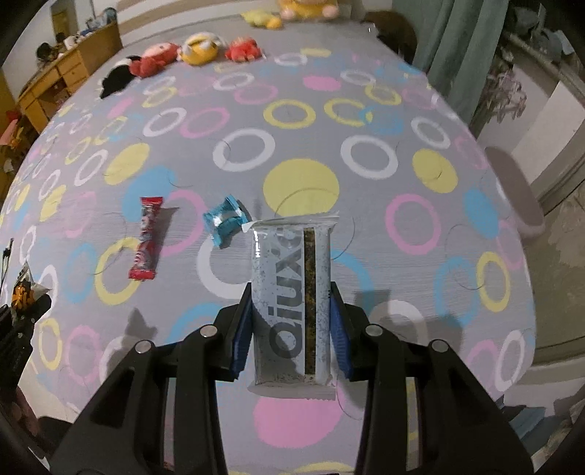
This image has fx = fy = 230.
Question: Which is nearest the camera out of the spot at (162,323) and the long grey speckled bar wrapper at (291,303)?
Answer: the long grey speckled bar wrapper at (291,303)

Question: Distance of the red candy wrapper at (148,238) from camera < 10 centimetres? Answer yes or no.
Answer: no

Question: How far is the spot at (194,221) from where the picture was taken?
Answer: 29.6 centimetres

Question: How far away does the blue crinkled wrapper at (225,219) sit from the point where this was shot?
Answer: 27.1 centimetres

Question: Figure out whether the spot at (227,152) or the spot at (353,92) is nearer the camera.
Answer: the spot at (227,152)

Question: Of the spot at (188,132) and the spot at (246,274), which lies nearer to the camera?
Answer: the spot at (246,274)

Question: please estimate depth for the spot at (380,93)
Answer: 46.9 centimetres

